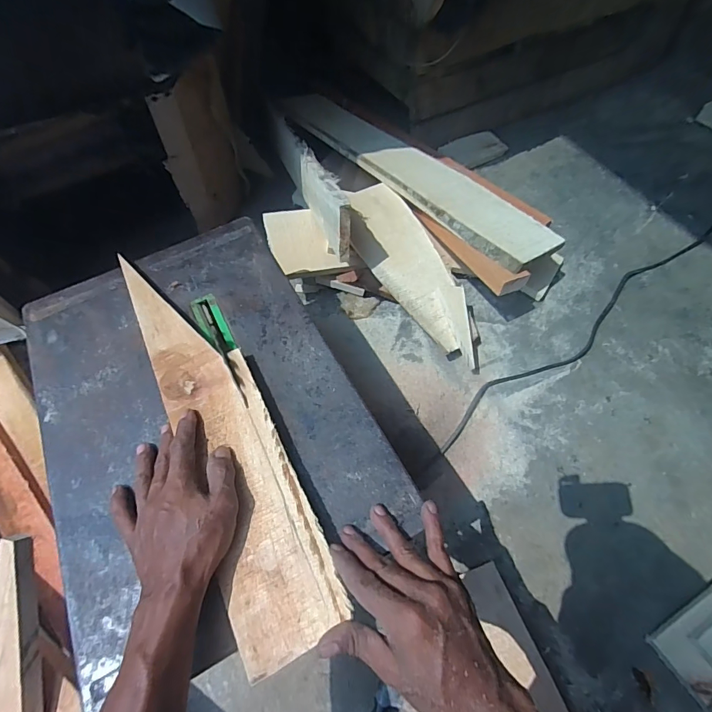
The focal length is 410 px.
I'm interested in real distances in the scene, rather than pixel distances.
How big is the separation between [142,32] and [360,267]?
1.499 ft

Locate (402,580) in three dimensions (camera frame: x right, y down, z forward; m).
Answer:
(0.038, 0.183, 0.335)

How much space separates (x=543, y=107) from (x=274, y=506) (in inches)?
47.10

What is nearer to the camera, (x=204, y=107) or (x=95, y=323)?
(x=95, y=323)

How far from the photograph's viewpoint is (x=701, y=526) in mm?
582

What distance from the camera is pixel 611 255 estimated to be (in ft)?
2.750

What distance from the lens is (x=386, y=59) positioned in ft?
3.059

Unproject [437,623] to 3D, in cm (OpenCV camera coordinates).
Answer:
(6.0, 19.8, 30.5)

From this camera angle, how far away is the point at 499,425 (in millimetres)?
680

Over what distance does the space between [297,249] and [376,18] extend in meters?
0.558

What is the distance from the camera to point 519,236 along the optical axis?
716mm

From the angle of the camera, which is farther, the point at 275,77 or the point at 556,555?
the point at 275,77

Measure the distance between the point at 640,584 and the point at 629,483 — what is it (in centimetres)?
14.0

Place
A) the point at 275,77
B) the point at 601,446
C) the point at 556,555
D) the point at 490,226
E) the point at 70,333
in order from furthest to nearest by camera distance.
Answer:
1. the point at 275,77
2. the point at 490,226
3. the point at 601,446
4. the point at 556,555
5. the point at 70,333

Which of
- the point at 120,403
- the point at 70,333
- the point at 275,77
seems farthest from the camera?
the point at 275,77

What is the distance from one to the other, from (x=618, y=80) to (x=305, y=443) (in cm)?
133.0

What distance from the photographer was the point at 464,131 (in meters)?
1.029

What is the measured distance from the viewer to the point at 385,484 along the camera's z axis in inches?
16.24

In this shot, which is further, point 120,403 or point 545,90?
point 545,90

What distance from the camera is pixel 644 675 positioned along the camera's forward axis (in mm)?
505

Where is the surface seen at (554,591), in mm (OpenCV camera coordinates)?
(271, 321, 561)

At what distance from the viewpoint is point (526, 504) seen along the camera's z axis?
62.0 centimetres

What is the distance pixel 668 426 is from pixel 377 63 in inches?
37.84
